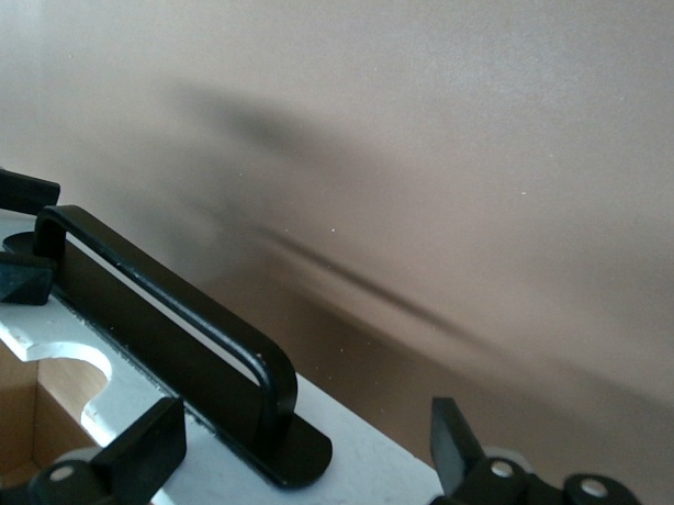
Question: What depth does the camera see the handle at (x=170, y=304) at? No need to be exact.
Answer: 0.16 m

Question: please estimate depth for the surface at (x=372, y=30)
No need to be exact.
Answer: 0.26 m

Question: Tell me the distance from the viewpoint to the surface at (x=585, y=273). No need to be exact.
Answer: 0.22 m

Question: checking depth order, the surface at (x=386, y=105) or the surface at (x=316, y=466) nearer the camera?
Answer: the surface at (x=316, y=466)

